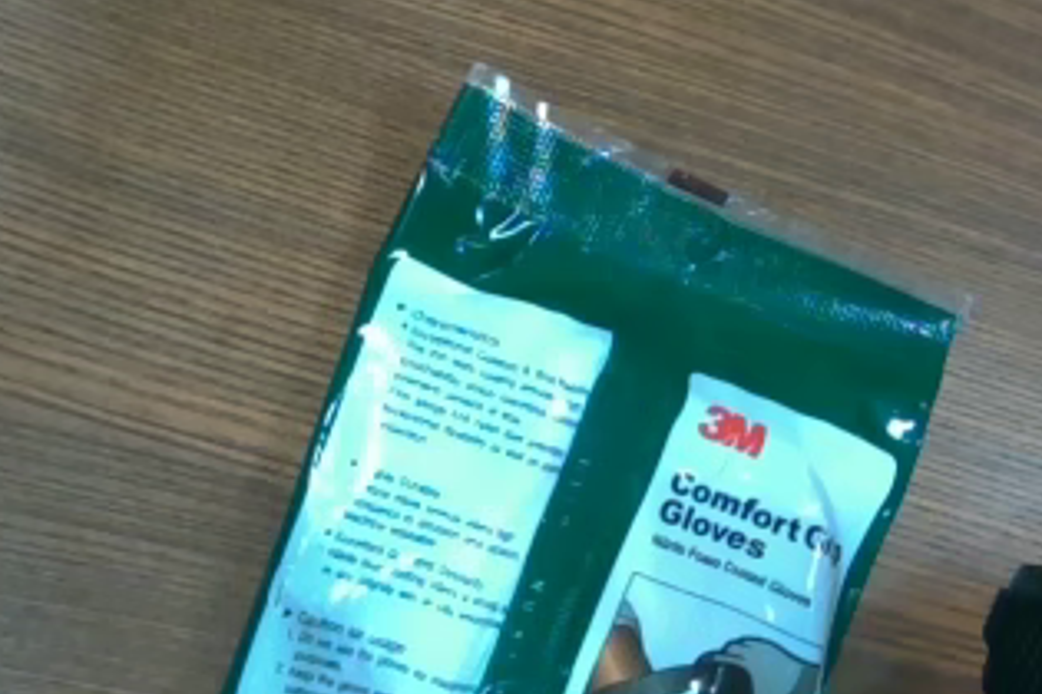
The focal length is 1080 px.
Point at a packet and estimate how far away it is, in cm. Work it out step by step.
Location: (613, 451)
Opposite edges: (311, 449), (836, 659)
Size in the image = √((836 - 311)² + (659 - 449)²) = 565 px
Real size ≈ 13.1 cm
Distance from the camera = focal length × real size / size in the image = 1080 × 13.1 / 565 = 25.0 cm
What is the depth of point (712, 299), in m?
0.244
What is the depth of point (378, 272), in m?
0.235
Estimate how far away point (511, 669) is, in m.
0.231
